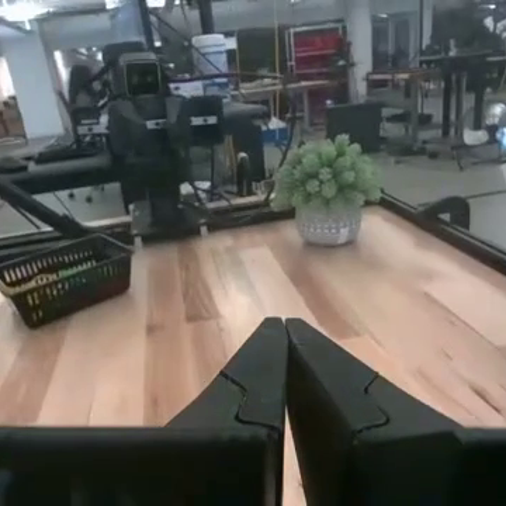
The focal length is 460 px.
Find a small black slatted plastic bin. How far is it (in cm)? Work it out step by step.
Location: (72, 276)
Opposite edges: (9, 299), (129, 259)
Span in pixels = √((129 − 9)² + (299 − 259)²) = 126 px
Physical span ≈ 14.0 cm
Distance from the camera = focal length × physical span ÷ span in pixels = 460 × 14.0 ÷ 126 = 51.1 cm
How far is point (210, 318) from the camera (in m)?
0.499
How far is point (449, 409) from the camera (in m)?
0.334
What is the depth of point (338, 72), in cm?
383.7
